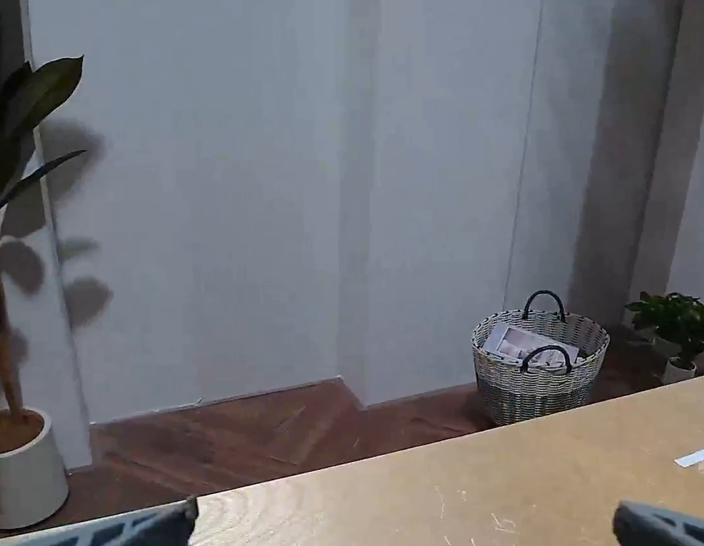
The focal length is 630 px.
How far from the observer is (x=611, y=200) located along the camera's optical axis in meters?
2.347

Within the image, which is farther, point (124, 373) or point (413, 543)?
point (124, 373)

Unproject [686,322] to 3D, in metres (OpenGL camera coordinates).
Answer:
(1.185, -0.160, -2.075)

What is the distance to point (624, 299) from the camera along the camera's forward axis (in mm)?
2562

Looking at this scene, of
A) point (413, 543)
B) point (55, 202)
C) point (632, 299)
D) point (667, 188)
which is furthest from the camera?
point (632, 299)

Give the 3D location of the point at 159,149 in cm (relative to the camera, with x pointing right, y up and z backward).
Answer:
(-50.3, 32.6, -165.7)

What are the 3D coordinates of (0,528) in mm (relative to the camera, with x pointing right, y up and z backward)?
(-841, -587, -1392)

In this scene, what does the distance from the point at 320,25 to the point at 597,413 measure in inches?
56.85

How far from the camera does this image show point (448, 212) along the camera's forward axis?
6.070ft

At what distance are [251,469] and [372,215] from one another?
0.778 m

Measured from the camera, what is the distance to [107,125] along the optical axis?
1590mm

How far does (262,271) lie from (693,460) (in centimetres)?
151.6

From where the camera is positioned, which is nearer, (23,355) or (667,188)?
(23,355)

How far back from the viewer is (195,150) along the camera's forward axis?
1.695 meters

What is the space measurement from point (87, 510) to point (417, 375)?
3.458 feet

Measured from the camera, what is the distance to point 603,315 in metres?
2.540

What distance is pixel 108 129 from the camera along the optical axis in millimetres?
1594

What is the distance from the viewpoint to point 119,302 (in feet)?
5.724

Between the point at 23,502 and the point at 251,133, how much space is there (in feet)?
3.565

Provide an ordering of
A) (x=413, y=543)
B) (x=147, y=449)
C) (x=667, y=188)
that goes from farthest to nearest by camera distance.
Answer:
(x=667, y=188) → (x=147, y=449) → (x=413, y=543)

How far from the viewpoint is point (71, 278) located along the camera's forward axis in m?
1.672

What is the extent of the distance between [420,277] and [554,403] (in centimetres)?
57.0

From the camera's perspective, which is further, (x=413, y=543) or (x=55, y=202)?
(x=55, y=202)
